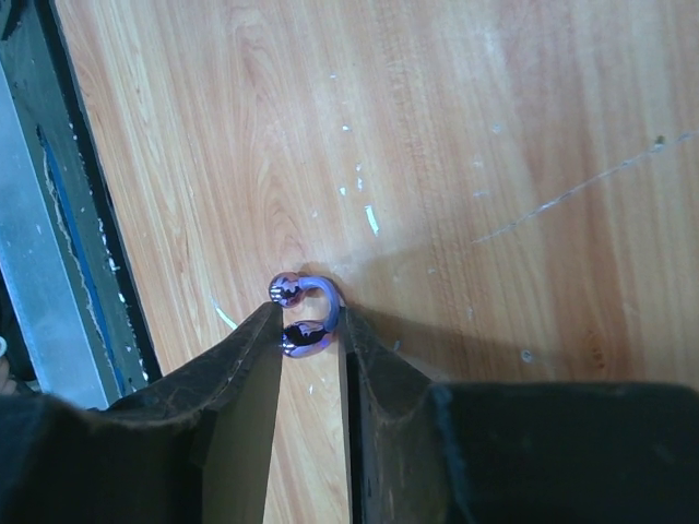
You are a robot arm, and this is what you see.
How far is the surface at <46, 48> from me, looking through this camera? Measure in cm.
30

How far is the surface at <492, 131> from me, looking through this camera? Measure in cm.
10

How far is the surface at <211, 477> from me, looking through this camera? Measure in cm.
7

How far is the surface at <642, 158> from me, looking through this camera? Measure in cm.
9

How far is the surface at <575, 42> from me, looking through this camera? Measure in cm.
9

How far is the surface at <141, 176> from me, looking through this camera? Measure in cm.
24

